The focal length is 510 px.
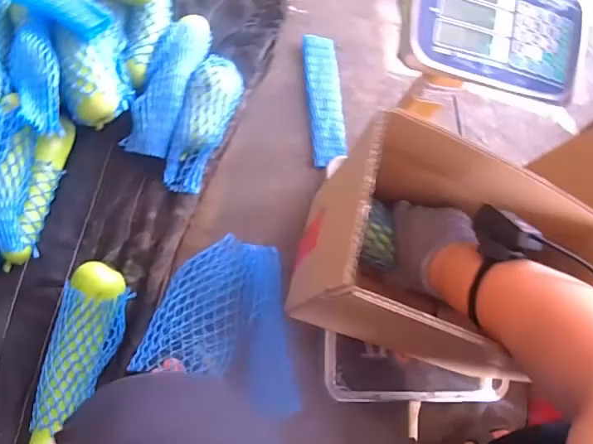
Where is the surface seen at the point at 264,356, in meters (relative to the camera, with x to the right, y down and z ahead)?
(-0.044, 0.190, 0.700)

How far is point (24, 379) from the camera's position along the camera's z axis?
2.022 feet

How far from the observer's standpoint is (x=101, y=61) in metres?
0.65

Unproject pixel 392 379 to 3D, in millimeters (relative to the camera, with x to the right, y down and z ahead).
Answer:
(134, 210, 664)

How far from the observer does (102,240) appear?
0.69 metres

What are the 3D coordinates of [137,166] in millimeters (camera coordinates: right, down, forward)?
(-227, -87, 718)

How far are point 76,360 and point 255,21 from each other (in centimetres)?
61.8

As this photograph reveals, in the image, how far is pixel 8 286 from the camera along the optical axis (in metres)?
0.64

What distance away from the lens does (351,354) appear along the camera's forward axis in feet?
2.18

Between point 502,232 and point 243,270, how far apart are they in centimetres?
37.6

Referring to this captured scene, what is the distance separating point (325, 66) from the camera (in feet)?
2.75

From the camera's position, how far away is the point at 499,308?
0.41 meters

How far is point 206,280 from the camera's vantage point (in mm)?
690

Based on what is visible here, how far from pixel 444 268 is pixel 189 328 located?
1.149ft

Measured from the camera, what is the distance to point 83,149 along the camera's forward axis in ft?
2.36
